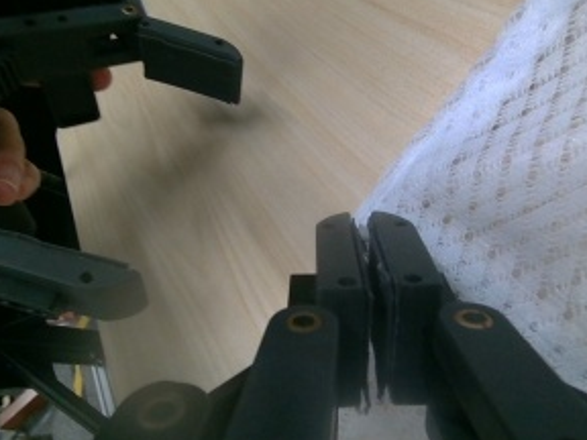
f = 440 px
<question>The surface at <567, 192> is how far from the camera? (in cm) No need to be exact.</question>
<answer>The depth is 10 cm.</answer>
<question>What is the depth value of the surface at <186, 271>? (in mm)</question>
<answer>About 194 mm.</answer>
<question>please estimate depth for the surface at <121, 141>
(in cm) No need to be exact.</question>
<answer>Maybe 28 cm.</answer>
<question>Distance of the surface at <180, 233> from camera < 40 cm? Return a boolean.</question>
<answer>true</answer>
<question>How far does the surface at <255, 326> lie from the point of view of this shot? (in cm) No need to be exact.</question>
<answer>It's 16 cm away.</answer>
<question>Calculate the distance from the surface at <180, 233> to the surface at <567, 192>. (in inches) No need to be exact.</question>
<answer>approx 6 in</answer>
